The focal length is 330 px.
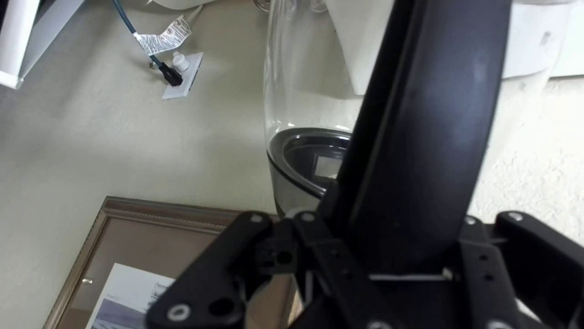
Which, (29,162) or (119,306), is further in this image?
(29,162)

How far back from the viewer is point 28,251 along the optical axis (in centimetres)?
66.8

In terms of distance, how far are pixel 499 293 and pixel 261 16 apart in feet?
2.282

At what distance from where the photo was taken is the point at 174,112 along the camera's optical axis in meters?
0.661

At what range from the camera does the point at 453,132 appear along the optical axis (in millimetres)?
99

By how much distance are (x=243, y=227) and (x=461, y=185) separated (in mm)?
72

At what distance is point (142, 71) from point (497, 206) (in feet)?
2.539

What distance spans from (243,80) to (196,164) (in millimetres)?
176

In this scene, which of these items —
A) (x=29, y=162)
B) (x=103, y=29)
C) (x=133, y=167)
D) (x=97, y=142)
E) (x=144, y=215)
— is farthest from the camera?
(x=103, y=29)

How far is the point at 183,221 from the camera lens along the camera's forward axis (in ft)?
1.652

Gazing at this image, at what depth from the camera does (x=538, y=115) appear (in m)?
0.346

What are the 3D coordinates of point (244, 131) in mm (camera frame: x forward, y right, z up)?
(550, -83, 56)

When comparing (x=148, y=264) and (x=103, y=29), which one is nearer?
(x=148, y=264)

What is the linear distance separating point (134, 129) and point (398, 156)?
2.299 feet

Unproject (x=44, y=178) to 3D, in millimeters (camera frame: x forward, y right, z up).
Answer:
(770, -573, -30)

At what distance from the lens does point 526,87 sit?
35.6cm

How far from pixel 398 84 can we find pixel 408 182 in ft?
0.097

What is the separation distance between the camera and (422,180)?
101 millimetres

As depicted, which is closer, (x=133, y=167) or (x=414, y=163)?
(x=414, y=163)

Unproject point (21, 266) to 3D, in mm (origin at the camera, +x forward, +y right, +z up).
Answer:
(653, -532, -197)

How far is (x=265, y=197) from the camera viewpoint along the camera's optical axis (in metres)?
0.470

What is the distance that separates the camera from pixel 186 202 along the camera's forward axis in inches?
20.90

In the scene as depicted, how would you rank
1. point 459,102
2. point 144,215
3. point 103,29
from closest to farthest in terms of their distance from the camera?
point 459,102 → point 144,215 → point 103,29
